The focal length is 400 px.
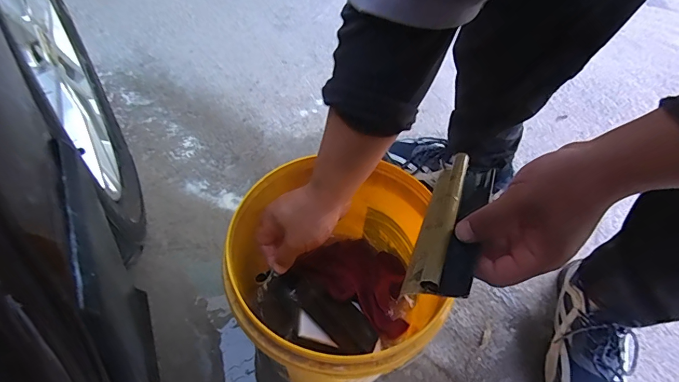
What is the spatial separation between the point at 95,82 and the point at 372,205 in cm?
60.1

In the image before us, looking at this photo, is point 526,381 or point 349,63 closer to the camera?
point 349,63

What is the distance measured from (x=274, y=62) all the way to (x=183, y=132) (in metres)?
0.300

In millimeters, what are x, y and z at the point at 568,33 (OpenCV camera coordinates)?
(311, -214, 547)

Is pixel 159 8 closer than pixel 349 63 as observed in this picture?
No

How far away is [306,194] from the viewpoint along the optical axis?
444mm

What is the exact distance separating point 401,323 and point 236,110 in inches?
23.50

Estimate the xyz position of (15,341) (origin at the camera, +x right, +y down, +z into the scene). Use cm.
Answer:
(-14.0, 6.5, 17.5)

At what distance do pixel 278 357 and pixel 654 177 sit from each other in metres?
0.344

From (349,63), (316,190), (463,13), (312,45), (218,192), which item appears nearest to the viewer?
(463,13)

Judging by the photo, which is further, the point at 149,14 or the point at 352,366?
the point at 149,14

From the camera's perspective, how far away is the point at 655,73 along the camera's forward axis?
112.6 centimetres

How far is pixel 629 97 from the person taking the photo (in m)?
1.056

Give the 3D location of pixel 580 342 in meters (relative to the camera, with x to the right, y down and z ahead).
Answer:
(0.352, 0.221, 0.590)

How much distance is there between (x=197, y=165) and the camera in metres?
0.820

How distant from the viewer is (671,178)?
0.271 m

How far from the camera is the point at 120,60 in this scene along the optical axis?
992 millimetres

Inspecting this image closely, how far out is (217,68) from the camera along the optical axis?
3.256ft

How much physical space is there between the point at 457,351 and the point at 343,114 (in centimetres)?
44.7

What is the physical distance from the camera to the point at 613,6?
0.527 meters

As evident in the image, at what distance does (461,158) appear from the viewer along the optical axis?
38.6 cm

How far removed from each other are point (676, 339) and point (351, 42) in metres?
0.747

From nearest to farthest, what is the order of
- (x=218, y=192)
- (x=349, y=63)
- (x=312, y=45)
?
(x=349, y=63)
(x=218, y=192)
(x=312, y=45)
